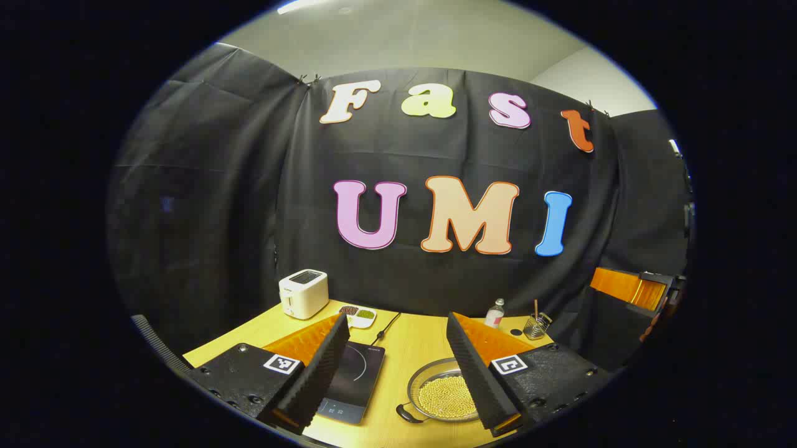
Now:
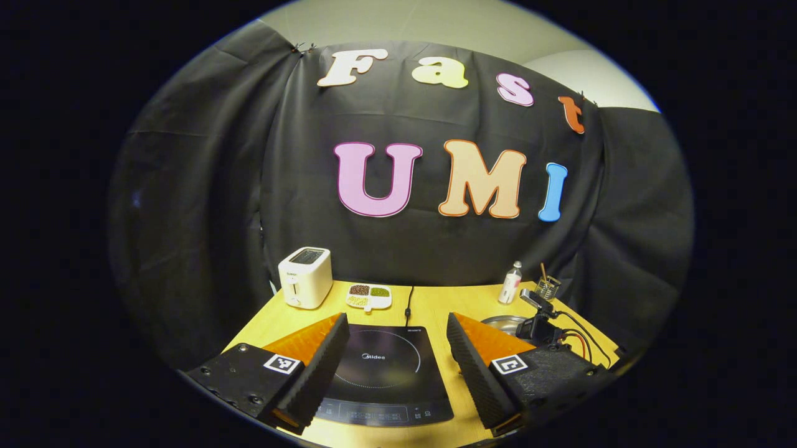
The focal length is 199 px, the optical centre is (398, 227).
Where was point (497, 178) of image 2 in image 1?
[484, 214]
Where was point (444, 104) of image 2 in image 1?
[431, 137]
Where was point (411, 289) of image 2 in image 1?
[396, 314]
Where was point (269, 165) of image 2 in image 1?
[283, 196]
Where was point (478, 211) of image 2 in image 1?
[463, 248]
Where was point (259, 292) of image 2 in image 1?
[267, 301]
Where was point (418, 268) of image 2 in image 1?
[405, 297]
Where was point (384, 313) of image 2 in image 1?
[362, 332]
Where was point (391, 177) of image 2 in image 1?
[380, 213]
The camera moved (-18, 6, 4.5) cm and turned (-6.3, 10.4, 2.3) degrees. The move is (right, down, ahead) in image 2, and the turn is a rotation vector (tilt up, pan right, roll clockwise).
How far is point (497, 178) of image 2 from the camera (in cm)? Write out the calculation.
Same point in image 1: (484, 214)
Lens distortion: too large to triangulate
Depth by eye ~ 64.0 cm
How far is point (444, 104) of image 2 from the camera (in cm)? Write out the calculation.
Same point in image 1: (431, 137)
Lens distortion: too large to triangulate
Depth by eye ~ 58.6 cm
